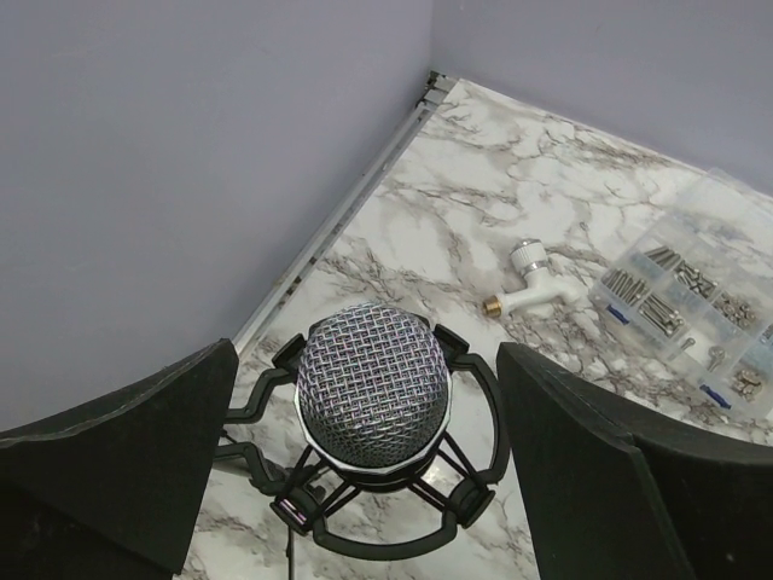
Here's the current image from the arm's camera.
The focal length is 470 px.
With respect to the gripper tips, the lateral displacement of the white tap fitting is 15.9 cm right.
The remaining forward travel before the fingers are even with the white tap fitting is 28.8 cm.
